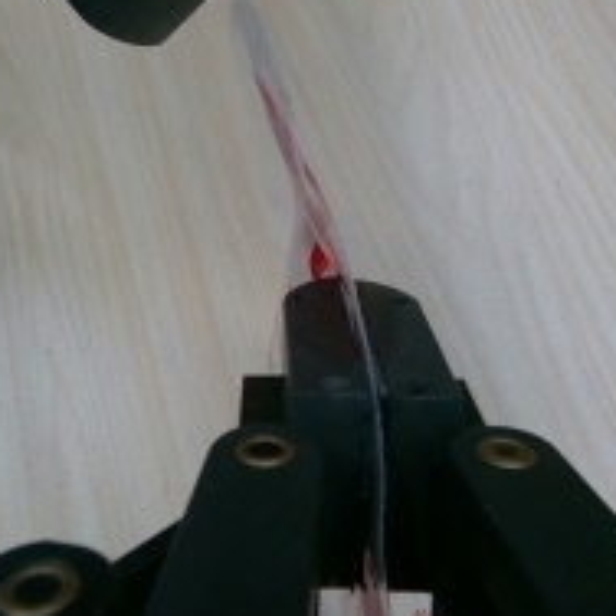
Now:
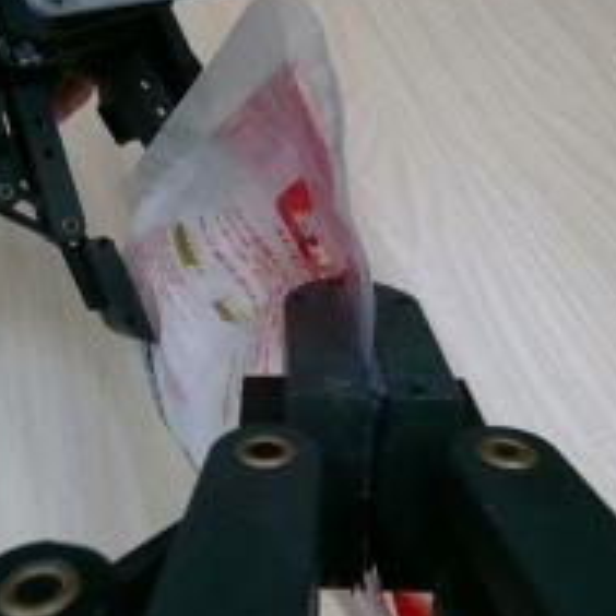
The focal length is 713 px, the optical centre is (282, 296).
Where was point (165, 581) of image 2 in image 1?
on the gripper
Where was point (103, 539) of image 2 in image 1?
hidden
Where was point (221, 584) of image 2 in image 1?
on the gripper
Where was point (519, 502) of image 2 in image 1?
on the gripper
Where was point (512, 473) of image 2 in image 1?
on the gripper
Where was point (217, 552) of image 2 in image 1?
on the gripper
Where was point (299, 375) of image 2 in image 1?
on the gripper
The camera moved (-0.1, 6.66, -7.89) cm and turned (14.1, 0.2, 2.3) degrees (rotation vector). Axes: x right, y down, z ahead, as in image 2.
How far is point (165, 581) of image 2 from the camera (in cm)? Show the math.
In image 1: it moves with the camera, so can't triangulate
Depth by eye ~ 5.6 cm
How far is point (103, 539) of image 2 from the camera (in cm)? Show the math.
In image 1: hidden, so can't triangulate
Depth by eye ~ 30.1 cm
